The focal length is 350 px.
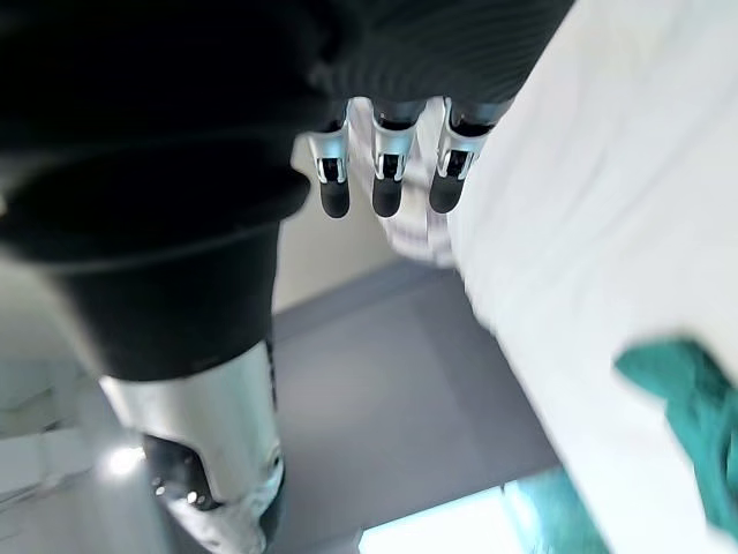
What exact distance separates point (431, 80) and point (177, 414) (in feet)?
0.272

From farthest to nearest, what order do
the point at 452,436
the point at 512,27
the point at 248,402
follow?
the point at 452,436 → the point at 248,402 → the point at 512,27

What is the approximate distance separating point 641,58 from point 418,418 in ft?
4.743

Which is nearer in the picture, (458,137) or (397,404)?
(458,137)

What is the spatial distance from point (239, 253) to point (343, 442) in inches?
65.73

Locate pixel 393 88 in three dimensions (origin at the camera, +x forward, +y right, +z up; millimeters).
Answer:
(63, 6, 36)

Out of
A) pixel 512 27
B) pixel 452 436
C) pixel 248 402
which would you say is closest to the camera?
pixel 512 27

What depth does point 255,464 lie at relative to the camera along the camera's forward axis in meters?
0.090

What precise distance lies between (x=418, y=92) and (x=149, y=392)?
7.9 centimetres

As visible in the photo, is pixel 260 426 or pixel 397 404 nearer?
pixel 260 426

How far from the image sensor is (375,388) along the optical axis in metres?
1.560

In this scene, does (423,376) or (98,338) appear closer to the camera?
(98,338)

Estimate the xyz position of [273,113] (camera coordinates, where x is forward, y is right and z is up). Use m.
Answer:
(0.050, -0.012, 0.026)

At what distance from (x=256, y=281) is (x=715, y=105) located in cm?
24.1

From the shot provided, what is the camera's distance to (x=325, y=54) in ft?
0.168

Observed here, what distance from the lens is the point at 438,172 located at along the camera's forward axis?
158 millimetres

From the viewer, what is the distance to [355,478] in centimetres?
153.3

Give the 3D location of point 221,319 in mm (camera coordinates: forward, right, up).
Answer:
(66, -26, -5)

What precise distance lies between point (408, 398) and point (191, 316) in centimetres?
153.0

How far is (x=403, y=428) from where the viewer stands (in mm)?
1491

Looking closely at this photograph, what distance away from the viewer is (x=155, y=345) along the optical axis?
0.063m

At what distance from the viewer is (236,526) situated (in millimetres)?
96

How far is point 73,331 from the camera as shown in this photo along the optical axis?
62 millimetres
